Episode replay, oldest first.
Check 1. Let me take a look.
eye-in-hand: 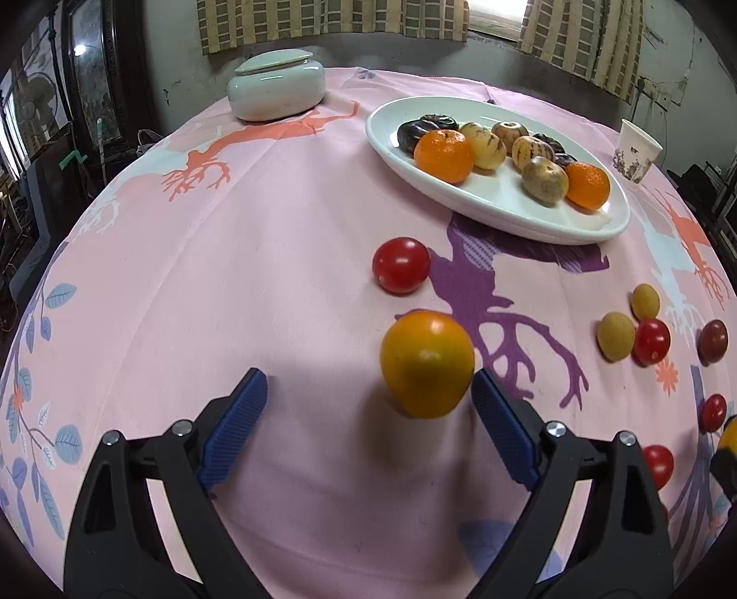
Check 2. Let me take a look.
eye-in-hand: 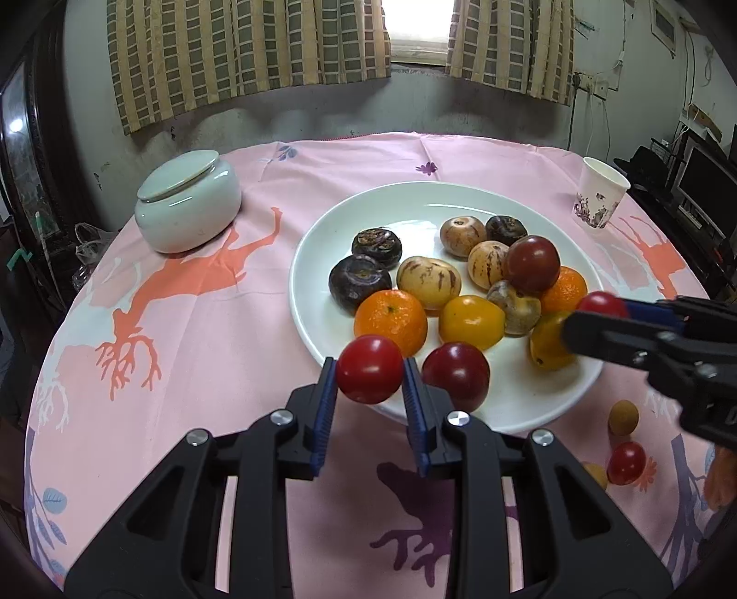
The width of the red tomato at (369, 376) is 2.7 cm.
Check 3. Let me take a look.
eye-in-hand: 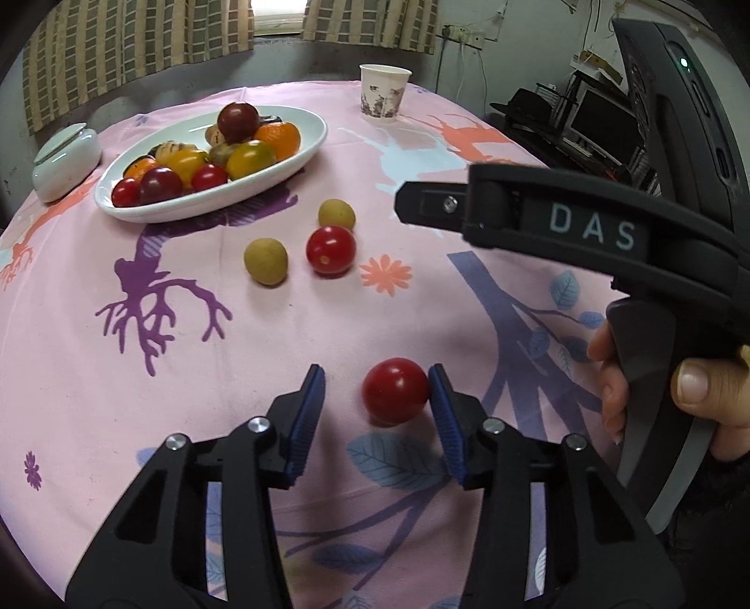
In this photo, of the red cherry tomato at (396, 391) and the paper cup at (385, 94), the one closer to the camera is the red cherry tomato.
